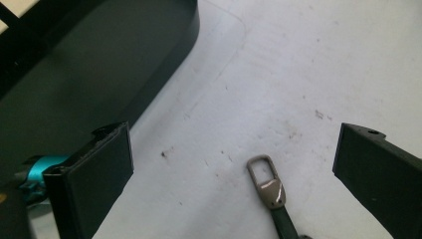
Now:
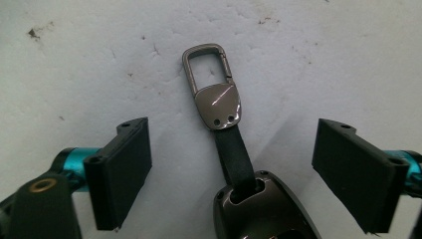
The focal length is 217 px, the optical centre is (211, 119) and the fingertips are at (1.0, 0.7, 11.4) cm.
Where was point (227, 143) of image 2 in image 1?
[279, 217]
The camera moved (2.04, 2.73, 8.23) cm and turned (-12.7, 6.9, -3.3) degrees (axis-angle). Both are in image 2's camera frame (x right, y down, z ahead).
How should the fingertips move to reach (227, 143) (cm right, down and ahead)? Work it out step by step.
Match in image 1: (279, 217)
Lens distortion: small, but the shift is too small to rely on once the turn is undone
Depth by eye ≈ 9.6 cm
Right of the camera = (x − centre x) × depth ÷ focal length = (227 − 211) × 9.6 ÷ 217 = 0.7 cm
Down from the camera = (y − centre y) × depth ÷ focal length = (143 − 119) × 9.6 ÷ 217 = 1.1 cm
Offset = (right, down, depth) − fingertips = (0.7, 1.1, 9.6) − (1.0, 0.7, 11.4) = (-0.3, 0.4, -1.8) cm
Between the fingers? yes
